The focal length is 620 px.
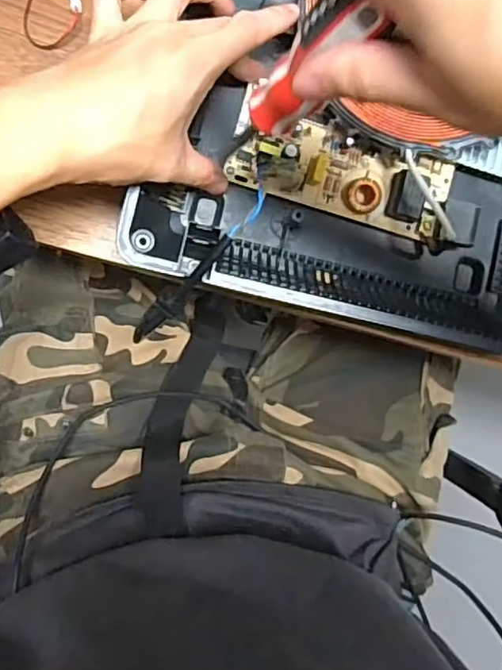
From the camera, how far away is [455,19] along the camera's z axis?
15.0 cm

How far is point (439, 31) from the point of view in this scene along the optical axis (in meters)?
0.15

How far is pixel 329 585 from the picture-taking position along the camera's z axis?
0.43 metres

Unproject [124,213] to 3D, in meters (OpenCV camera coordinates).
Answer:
(-0.071, -0.069, 0.339)

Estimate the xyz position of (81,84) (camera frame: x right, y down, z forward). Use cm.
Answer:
(-8.1, -12.0, 28.2)

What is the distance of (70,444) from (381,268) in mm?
316

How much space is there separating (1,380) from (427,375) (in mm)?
399

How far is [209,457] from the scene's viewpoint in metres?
0.55

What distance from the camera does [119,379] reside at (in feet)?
1.87

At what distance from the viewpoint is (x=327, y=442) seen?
58.9cm

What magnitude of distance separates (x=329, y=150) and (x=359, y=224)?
0.168 ft

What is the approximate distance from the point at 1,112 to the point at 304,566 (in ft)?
1.13

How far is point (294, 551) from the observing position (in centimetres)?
46.1

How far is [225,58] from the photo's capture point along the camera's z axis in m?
0.31

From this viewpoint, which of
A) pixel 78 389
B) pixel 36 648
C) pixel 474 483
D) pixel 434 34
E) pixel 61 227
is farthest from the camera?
pixel 474 483

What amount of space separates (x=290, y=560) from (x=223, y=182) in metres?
0.27

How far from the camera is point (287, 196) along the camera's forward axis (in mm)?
384

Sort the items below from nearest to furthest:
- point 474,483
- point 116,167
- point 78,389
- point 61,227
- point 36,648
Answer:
1. point 116,167
2. point 36,648
3. point 61,227
4. point 78,389
5. point 474,483

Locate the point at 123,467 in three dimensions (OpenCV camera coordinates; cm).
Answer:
(-10.9, 10.9, 53.4)

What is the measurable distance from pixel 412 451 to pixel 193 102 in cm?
40.2

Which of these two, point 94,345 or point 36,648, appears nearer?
point 36,648

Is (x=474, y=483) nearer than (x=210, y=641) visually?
No

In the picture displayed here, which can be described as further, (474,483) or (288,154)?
(474,483)
